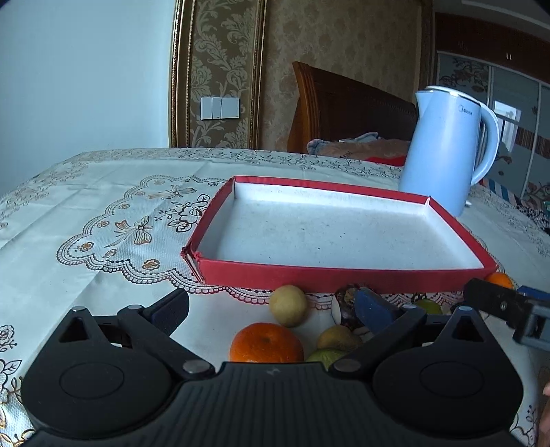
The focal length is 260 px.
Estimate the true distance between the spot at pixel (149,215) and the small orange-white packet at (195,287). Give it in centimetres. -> I can't tell, because I don't see any small orange-white packet.
Which is the far one, the table at (86,192) or the spot at pixel (351,49)? -> The spot at pixel (351,49)
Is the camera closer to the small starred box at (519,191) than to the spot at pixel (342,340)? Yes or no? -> No small starred box in view, so I can't say.
